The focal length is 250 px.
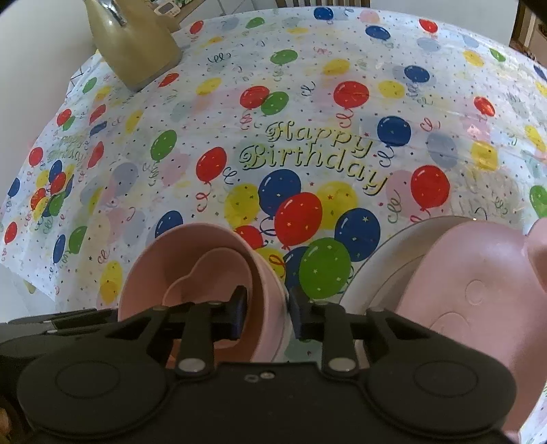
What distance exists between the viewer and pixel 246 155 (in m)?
0.277

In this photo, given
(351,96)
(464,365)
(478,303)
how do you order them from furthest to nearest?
(351,96)
(478,303)
(464,365)

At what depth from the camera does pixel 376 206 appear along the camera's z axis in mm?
222

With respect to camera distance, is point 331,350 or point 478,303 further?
point 478,303

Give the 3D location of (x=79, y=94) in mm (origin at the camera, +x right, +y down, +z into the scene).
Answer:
(-476, -348, 437)

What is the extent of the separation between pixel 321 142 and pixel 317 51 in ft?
0.654

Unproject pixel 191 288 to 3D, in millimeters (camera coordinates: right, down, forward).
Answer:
(-54, 39, 170)

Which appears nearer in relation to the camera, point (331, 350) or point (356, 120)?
point (331, 350)

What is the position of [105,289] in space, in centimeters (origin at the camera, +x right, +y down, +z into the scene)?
(-20.8, 7.4, 27.3)

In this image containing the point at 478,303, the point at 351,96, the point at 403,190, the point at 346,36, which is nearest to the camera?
the point at 478,303

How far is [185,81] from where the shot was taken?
367 millimetres

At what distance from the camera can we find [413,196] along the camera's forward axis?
215 millimetres

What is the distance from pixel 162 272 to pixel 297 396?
5.59 inches

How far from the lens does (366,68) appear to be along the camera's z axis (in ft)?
0.934

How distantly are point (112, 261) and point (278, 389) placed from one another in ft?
1.021

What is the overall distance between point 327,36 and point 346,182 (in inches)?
11.95

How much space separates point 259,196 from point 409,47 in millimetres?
362

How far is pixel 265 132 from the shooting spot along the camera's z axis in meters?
0.285

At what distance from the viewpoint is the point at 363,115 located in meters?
0.258

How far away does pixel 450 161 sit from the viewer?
21.4 cm

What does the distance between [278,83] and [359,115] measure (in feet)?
0.417

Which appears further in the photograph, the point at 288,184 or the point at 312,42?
the point at 312,42

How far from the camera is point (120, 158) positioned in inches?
13.30
